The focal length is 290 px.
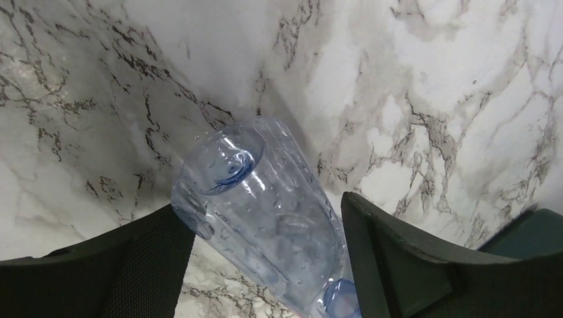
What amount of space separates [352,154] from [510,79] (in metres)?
0.14

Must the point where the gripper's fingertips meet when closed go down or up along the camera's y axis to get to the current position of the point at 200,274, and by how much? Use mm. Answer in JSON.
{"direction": "down", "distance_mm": 52}

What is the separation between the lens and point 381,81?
0.16 m

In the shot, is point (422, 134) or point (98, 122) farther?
point (422, 134)

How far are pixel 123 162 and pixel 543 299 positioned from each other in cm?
14.0

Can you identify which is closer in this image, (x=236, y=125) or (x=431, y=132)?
(x=236, y=125)

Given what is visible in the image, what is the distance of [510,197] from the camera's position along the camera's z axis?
311 millimetres

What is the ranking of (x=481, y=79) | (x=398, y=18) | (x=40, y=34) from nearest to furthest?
(x=40, y=34) < (x=398, y=18) < (x=481, y=79)

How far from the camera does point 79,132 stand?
114mm

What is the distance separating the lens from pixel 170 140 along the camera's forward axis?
0.427ft

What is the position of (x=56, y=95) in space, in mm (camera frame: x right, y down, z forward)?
(-84, -25, 105)

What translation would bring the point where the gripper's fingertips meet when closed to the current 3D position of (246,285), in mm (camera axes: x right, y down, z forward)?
(-20, 70, 56)

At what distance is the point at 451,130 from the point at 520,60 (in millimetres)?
68

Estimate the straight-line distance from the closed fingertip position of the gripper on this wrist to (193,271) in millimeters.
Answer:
75

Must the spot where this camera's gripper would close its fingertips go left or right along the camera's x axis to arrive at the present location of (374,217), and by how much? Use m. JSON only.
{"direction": "right", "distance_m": 0.040}

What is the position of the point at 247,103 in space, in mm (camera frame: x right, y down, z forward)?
(-17, -28, 136)

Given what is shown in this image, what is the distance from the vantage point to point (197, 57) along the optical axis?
11.8 centimetres

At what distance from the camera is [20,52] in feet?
0.31

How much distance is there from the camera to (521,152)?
0.890 ft

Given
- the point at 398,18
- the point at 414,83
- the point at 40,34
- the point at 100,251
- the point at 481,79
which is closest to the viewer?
the point at 100,251

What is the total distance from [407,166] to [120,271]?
192mm

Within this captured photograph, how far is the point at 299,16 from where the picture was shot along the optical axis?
12.6 centimetres

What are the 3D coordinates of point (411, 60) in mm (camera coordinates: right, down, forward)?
(72, -58, 163)

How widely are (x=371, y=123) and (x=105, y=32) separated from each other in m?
0.14

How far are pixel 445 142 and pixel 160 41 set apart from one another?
7.89 inches

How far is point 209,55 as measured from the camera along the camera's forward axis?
0.391 feet

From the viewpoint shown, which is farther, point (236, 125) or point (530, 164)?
point (530, 164)
